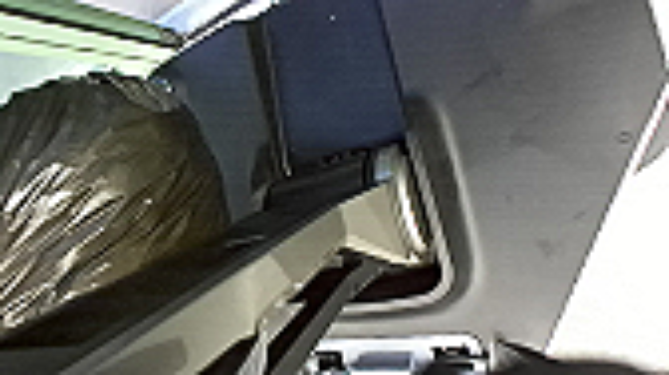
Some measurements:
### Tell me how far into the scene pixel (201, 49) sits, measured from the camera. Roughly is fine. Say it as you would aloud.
Fifty-four centimetres.

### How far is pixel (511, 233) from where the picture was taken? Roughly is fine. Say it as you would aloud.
Thirty-eight centimetres.

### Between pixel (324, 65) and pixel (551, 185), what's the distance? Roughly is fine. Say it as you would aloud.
Thirty centimetres.

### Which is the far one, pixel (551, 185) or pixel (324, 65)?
Pixel (324, 65).

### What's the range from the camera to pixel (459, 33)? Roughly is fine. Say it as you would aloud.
Thirty-nine centimetres.

